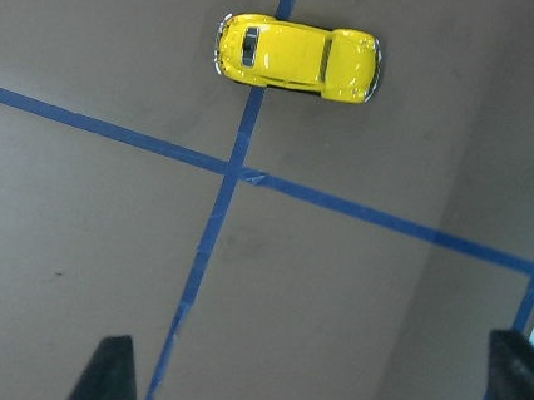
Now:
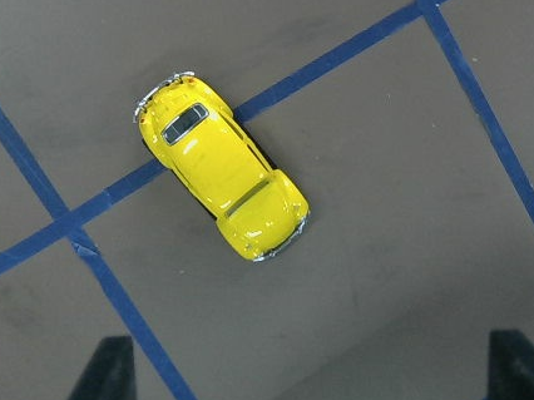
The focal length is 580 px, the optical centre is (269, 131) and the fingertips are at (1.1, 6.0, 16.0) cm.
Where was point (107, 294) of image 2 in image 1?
[292, 195]
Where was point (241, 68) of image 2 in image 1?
out of view
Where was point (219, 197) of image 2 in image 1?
[309, 74]
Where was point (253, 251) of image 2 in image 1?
[360, 92]
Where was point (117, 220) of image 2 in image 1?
[260, 144]
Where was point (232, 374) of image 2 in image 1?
[413, 185]
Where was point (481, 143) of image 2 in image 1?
out of view
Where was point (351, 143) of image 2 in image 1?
out of view
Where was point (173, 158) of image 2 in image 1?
[262, 74]
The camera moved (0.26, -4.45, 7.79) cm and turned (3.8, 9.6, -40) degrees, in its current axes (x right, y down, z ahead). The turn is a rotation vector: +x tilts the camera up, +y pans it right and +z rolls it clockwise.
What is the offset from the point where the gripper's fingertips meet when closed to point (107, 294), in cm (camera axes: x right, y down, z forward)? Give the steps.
Match in image 1: (292, 195)
Lens distortion: small
Without the rotation = (292, 195) rotated by (-3.8, -9.6, 40) degrees = (141, 199)
Shift in y = 199 - 294 = -95 px
Pixels from centre = 199 - 131 = 68 px
Depth = (focal length * move down - pixels from centre * move ahead) / shift = (580 * (-4.45) - 68 * 7.79) / (-95) = (-2581 - 529.72) / (-95) = -3110.72 / (-95) = 32.7 cm
Right of the camera = (x - centre x) * depth / focal length = (107 - 269) * 32.7 / 580 = -9.1 cm
Down from the camera = (y - centre y) * depth / focal length = (294 - 131) * 32.7 / 580 = 9.2 cm
From the fingertips = (right, down, depth) - fingertips = (-9.1, 9.2, 32.7) - (1.1, 6.0, 16.0) = (-10.2, 3.2, 16.7) cm
Would the fingertips close on that exact spot? no
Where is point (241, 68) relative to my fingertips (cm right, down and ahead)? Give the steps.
Match in image 1: out of view, so can't triangulate
Depth ≈ 32.8 cm
Right of the camera = (x - centre x) * depth / focal length = (241 - 269) * 32.8 / 580 = -1.6 cm
Down from the camera = (y - centre y) * depth / focal length = (68 - 131) * 32.8 / 580 = -3.6 cm
From the fingertips = (right, down, depth) - fingertips = (-1.6, -3.6, 32.8) - (1.1, 6.0, 16.0) = (-2.7, -9.6, 16.8) cm
Would the fingertips close on that exact spot? no
